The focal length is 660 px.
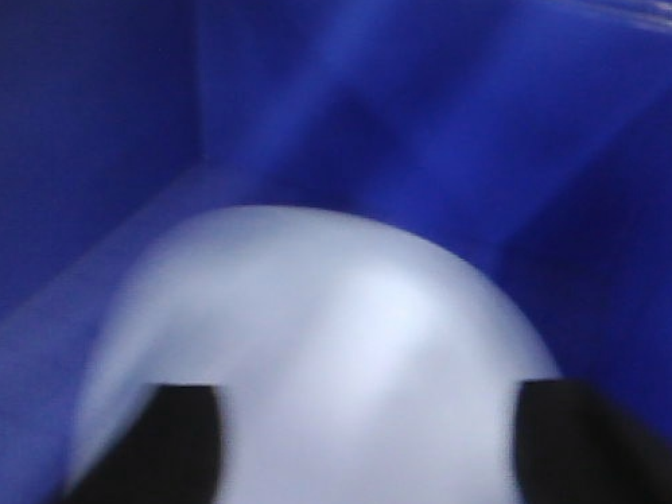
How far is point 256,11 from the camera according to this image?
437 millimetres

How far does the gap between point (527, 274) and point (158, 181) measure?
0.834 ft

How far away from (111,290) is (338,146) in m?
0.179

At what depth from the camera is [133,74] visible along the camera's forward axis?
15.84 inches

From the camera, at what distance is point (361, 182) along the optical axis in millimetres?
474

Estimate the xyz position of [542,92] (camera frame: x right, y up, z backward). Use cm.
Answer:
(12.5, 9.7, -39.9)

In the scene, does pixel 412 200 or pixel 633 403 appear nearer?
pixel 633 403

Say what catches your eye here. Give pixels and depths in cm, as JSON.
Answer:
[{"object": "white plate", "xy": [338, 332], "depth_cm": 29.9}, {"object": "blue bin", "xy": [338, 90], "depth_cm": 44.5}]

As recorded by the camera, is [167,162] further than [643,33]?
Yes

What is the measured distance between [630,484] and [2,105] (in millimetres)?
320

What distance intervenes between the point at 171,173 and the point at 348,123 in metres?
0.127

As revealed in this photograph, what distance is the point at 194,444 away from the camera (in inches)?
4.03

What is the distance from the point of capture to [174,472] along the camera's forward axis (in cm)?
9.5

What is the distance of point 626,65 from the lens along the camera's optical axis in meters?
0.372

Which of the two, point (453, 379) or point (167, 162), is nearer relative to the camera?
point (453, 379)

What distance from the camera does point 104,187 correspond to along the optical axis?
406mm

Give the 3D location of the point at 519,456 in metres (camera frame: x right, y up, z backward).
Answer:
(0.030, -0.033, -0.109)

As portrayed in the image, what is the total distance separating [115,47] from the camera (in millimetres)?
380
